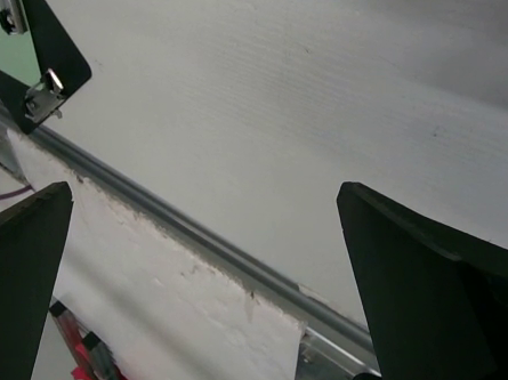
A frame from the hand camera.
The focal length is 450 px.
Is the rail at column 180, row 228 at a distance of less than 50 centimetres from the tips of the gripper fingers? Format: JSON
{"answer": true}

